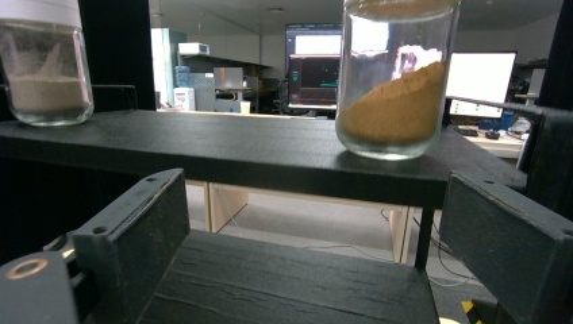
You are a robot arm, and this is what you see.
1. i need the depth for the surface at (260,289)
26.2 cm.
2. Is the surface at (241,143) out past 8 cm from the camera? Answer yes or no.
Yes.
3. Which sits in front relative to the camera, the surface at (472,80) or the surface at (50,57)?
The surface at (50,57).
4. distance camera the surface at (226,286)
26.5 cm.
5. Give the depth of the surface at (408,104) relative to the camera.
15.5 cm.
